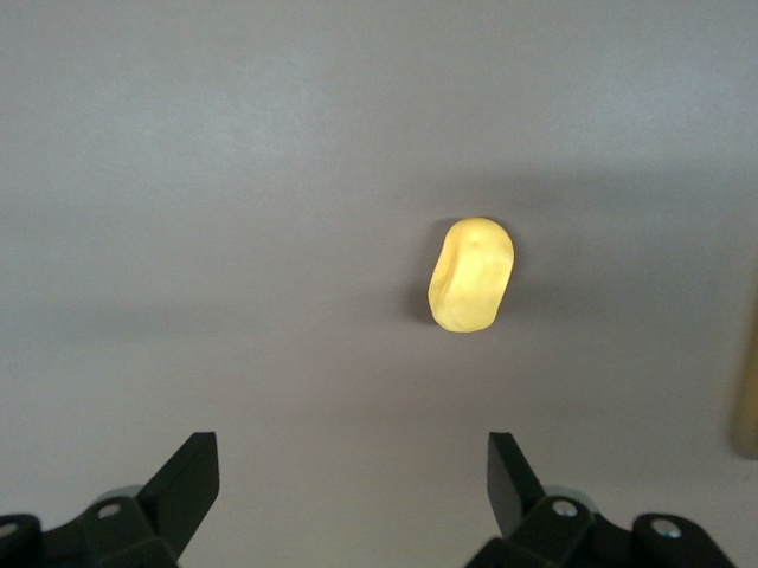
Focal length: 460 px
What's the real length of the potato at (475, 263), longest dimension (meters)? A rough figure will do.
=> 0.09
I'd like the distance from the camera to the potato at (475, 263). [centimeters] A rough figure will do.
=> 33
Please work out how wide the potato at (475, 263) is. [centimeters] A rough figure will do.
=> 5
